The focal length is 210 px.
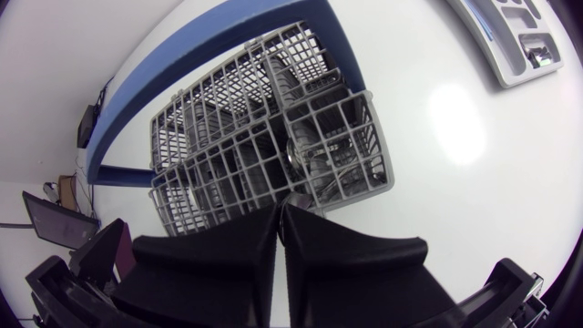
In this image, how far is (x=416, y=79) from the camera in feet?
1.088

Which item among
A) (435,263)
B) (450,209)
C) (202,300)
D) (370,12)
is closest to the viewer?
(202,300)

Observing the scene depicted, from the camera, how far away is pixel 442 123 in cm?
31.0

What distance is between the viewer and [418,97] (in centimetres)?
33.1

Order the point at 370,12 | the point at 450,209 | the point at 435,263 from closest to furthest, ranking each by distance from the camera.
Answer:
the point at 435,263
the point at 450,209
the point at 370,12

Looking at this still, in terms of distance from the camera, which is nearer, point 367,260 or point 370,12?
point 367,260

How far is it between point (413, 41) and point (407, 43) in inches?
0.60

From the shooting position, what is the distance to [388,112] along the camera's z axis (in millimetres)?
353

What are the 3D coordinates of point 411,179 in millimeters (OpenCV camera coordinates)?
(239, 49, 332)

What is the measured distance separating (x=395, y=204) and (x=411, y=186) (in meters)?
0.045

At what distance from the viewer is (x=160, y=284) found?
34 mm

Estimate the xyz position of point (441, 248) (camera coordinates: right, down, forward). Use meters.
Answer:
(0.310, 0.186, 0.286)

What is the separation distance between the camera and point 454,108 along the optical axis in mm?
298

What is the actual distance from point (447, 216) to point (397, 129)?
0.669ft

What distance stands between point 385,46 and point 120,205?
91.6 cm

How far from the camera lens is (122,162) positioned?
2.429 feet

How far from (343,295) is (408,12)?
1.773 feet

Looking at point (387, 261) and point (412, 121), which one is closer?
point (387, 261)

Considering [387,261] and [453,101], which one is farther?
[453,101]

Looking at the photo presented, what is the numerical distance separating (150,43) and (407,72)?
888mm

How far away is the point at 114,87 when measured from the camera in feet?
2.198

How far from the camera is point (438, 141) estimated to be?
1.027 ft

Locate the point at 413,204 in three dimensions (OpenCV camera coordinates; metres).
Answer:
(0.245, 0.096, 0.327)
